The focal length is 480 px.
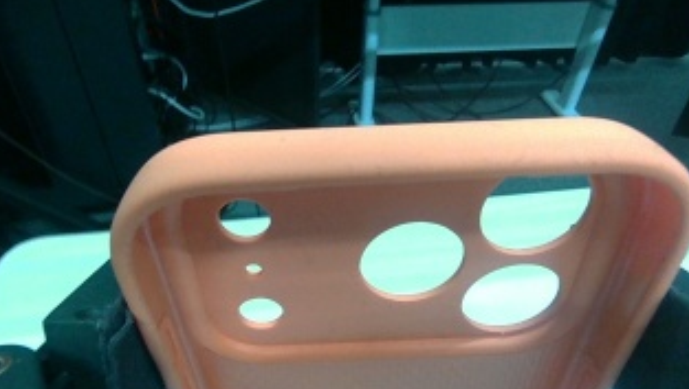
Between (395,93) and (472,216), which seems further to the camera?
(395,93)

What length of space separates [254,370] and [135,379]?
2.1 centimetres

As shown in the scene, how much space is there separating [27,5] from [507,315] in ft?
3.484

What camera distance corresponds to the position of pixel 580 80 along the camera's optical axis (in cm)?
172.1

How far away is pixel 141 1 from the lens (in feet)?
4.392

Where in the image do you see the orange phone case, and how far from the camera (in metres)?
(399,321), 0.082 metres

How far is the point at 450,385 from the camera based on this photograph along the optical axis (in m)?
0.088

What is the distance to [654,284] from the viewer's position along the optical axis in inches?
2.69

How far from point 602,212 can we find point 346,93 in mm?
1879

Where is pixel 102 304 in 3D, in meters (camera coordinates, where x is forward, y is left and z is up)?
(0.067, 0.035, -0.016)

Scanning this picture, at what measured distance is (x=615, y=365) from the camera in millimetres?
78

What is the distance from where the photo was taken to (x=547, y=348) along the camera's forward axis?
0.084 metres

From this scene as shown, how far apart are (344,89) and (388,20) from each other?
42.4 centimetres

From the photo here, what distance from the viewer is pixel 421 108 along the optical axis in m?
1.834

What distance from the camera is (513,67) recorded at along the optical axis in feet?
6.942

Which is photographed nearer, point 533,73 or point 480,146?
point 480,146

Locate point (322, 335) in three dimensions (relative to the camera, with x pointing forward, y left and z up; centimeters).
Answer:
(8.3, 0.4, -2.5)

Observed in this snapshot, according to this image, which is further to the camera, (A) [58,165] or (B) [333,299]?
(A) [58,165]
